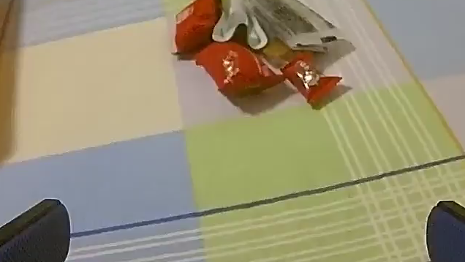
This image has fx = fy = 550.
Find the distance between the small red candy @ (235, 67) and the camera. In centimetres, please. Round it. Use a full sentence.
From the viewpoint of this photo, the small red candy @ (235, 67) is 39 centimetres away.
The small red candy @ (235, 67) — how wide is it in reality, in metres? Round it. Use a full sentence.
The small red candy @ (235, 67) measures 0.05 metres across.
